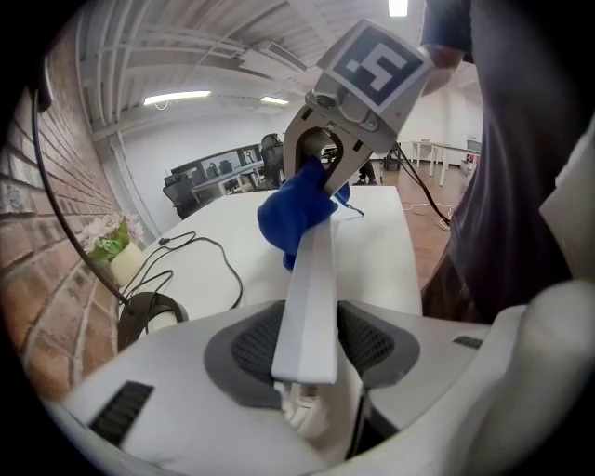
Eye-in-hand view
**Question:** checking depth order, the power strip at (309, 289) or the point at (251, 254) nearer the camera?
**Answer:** The closer one is the power strip at (309, 289).

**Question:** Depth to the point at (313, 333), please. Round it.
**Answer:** Depth: 7 cm.

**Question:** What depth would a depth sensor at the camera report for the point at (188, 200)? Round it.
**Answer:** The depth is 218 cm.

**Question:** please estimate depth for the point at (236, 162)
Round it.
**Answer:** Close to 375 cm.

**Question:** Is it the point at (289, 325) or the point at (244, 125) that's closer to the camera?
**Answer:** Looks like the point at (289, 325).

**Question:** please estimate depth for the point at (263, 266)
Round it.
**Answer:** I'd estimate 20 cm.

